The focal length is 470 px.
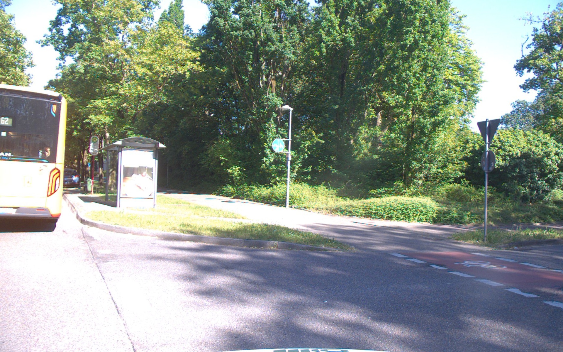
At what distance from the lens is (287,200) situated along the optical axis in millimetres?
22728

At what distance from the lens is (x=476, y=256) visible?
10210 mm

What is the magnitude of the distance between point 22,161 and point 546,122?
23492 mm

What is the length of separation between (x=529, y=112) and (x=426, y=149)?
1347 inches

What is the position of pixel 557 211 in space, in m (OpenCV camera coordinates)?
(11.91, 1.61, 20.75)

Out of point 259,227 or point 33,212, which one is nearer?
point 33,212

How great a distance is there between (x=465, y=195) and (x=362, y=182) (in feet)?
19.3

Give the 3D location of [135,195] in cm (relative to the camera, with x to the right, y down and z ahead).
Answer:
(-599, 85, 1887)

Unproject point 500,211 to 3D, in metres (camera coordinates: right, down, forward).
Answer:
(8.73, 1.47, 19.32)

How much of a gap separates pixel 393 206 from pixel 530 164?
7615mm

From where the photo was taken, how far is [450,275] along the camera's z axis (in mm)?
7886

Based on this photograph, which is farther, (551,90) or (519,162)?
(551,90)

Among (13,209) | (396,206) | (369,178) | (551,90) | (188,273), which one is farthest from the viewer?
(369,178)

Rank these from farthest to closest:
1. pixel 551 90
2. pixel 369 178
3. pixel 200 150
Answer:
pixel 200 150 > pixel 369 178 > pixel 551 90

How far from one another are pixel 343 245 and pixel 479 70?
24436 millimetres

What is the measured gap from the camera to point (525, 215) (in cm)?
1928

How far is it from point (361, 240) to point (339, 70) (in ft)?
50.1

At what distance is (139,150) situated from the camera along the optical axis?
19.0 meters

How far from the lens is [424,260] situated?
9.37 m

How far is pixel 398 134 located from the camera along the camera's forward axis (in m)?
21.3

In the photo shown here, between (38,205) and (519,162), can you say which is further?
(519,162)

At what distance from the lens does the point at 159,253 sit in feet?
30.1

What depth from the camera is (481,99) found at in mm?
32617
